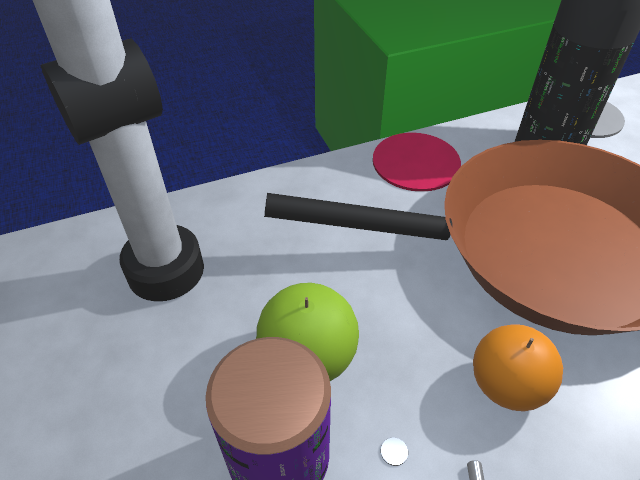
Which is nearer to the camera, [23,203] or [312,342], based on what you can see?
[312,342]

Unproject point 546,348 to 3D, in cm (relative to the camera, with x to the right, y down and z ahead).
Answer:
(16.5, 7.9, 39.0)

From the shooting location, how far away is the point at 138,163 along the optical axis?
391 mm

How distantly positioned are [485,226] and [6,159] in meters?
2.035

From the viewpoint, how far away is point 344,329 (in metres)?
0.396

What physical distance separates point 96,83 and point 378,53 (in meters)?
1.207

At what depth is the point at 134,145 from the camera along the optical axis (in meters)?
0.380

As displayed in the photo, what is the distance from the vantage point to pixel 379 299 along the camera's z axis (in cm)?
49.0

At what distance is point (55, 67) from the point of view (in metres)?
0.334

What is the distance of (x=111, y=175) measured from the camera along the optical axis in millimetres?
394

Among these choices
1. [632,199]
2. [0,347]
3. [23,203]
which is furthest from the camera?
[23,203]

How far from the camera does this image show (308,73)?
95.81 inches

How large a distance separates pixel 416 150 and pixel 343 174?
9.5 centimetres

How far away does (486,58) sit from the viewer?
151.9cm

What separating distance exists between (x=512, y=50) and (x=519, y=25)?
6.9 cm

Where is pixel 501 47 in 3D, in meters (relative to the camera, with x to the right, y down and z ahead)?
(0.512, -0.543, 1.511)

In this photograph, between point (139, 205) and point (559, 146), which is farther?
point (559, 146)
